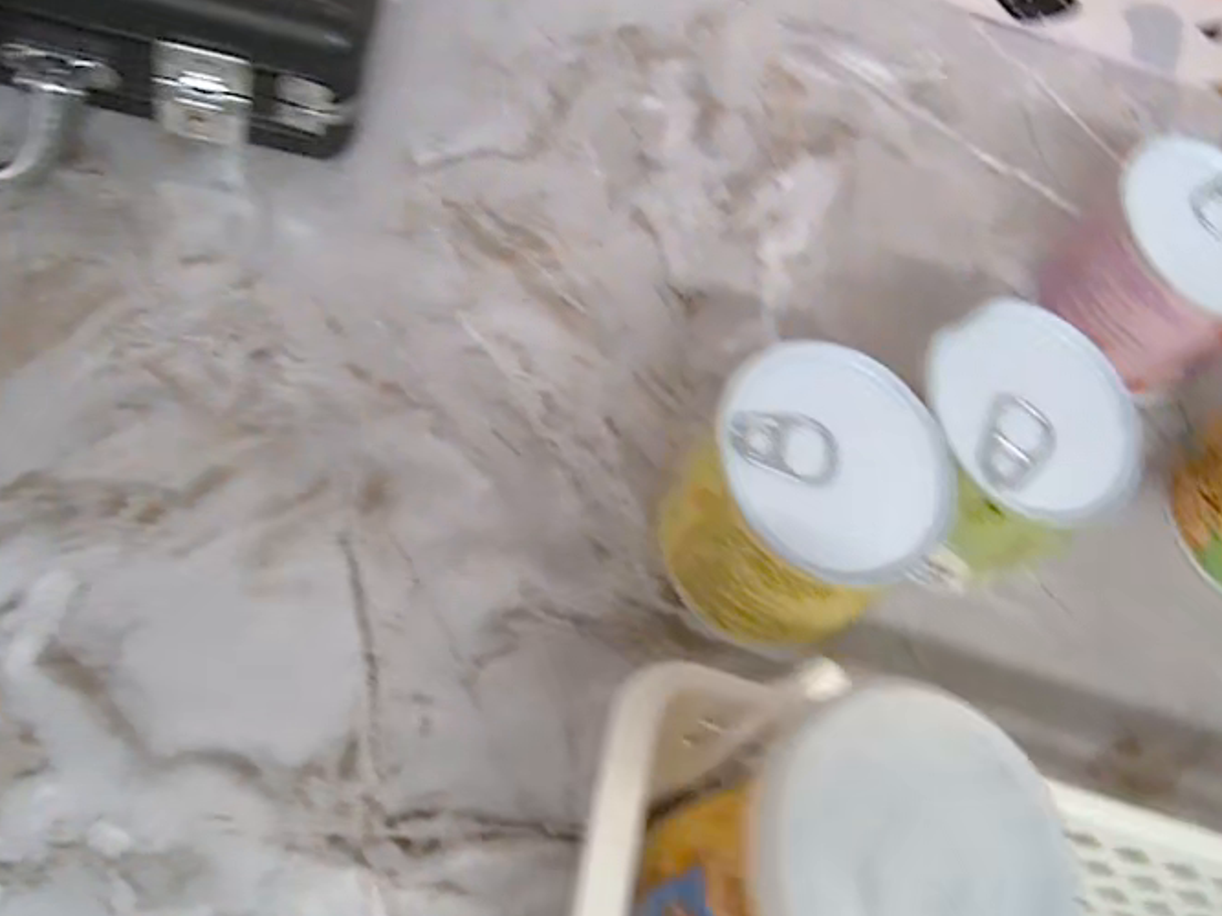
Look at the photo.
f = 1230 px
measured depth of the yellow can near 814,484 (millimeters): 363
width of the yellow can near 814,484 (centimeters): 9.4
